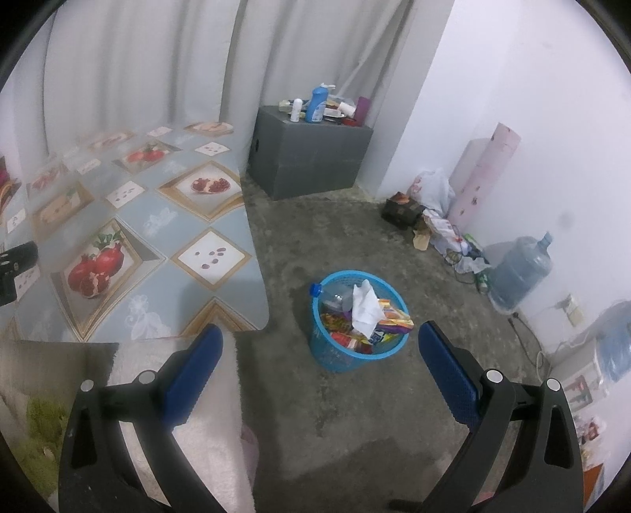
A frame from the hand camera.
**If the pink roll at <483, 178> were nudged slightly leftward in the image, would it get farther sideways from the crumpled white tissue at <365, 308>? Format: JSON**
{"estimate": "no"}

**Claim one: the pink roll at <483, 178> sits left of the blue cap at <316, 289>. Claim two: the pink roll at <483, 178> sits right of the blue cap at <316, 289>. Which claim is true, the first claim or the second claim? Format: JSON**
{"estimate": "the second claim"}

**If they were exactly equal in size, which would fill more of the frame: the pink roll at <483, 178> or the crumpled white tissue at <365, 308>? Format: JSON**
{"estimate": "the crumpled white tissue"}

